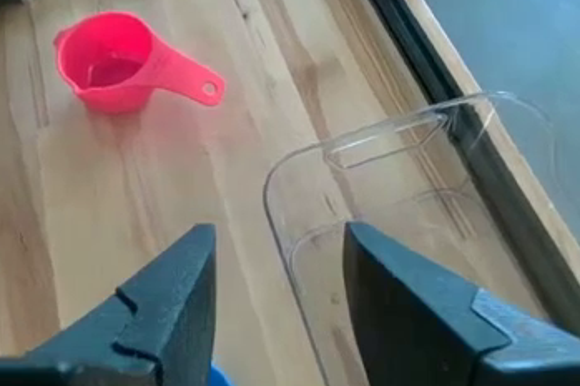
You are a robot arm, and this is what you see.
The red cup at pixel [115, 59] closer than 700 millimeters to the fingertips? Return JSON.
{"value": true}
